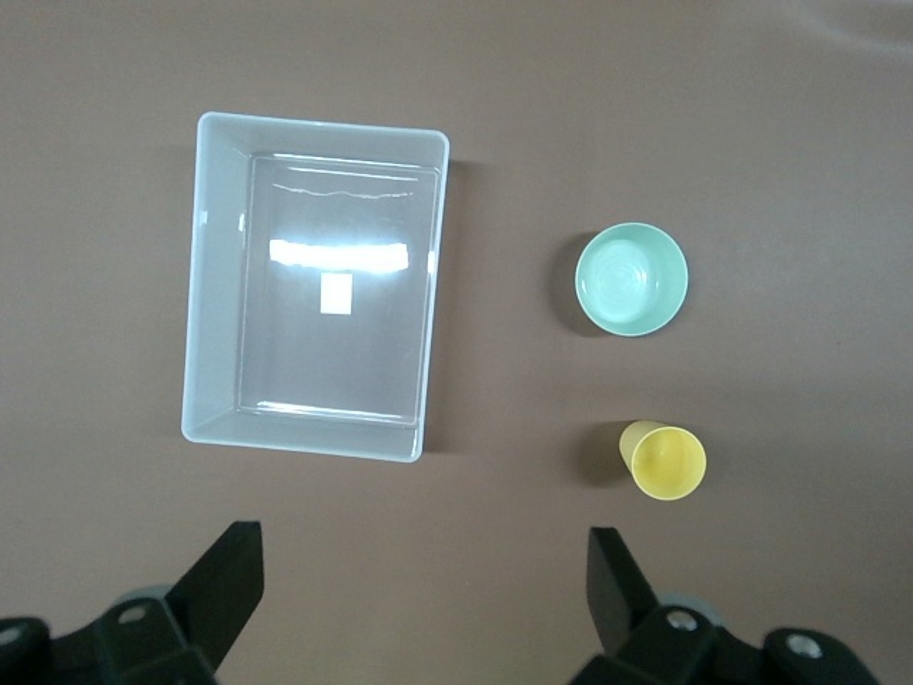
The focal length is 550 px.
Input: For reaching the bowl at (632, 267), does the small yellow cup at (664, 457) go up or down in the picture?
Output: up
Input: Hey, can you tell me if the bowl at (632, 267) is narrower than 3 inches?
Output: No
